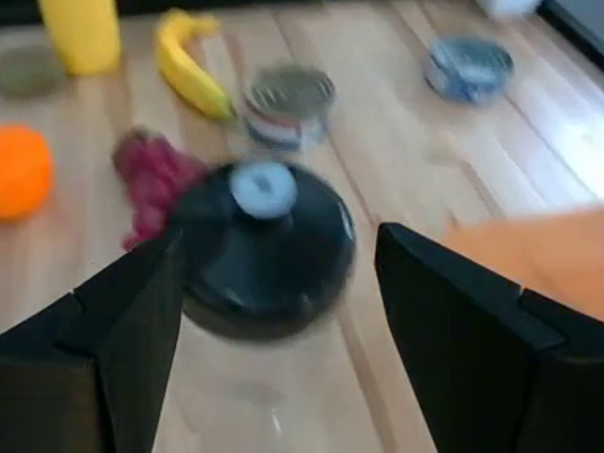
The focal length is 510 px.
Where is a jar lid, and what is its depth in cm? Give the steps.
Pixel: (265, 249)
Edge pixels: (249, 159), (281, 337)
Apparent size = sqrt((281 - 249)**2 + (337 - 159)**2) = 181 px
True size ~ 5.5 cm
Depth = focal length * true size / apparent size = 510 * 5.5 / 181 = 15.5 cm
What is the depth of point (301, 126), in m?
0.462
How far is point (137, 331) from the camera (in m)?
0.072
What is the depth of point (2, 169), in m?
0.387
